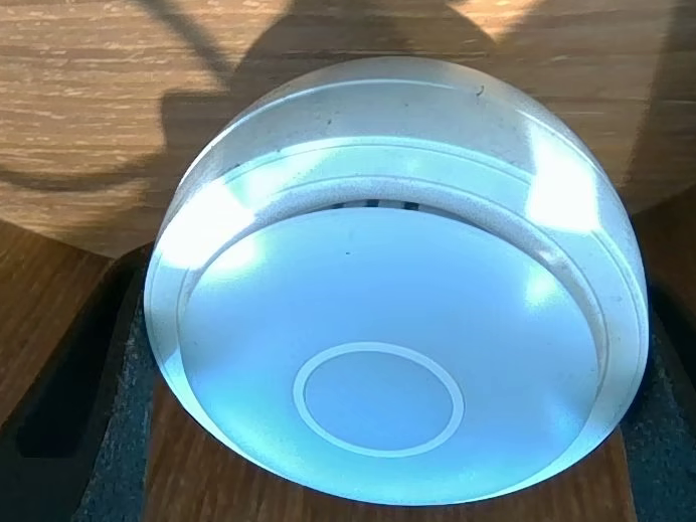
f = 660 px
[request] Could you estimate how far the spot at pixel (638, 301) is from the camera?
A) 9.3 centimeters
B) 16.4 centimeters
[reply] A
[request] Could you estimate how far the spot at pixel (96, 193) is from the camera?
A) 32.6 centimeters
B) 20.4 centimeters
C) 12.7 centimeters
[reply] B
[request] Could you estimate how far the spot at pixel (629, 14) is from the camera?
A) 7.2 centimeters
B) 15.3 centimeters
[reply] B
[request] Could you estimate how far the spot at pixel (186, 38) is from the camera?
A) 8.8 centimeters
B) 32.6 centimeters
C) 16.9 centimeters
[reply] C
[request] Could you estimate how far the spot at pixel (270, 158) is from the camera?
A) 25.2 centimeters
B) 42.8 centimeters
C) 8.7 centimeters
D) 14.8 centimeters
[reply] C
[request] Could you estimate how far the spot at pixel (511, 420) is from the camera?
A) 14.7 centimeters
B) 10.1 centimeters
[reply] B
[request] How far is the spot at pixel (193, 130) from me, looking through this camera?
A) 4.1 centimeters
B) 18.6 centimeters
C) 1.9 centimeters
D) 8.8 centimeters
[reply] B
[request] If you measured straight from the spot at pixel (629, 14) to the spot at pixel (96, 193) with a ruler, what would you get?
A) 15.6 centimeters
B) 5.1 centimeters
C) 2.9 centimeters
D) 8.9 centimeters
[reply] A
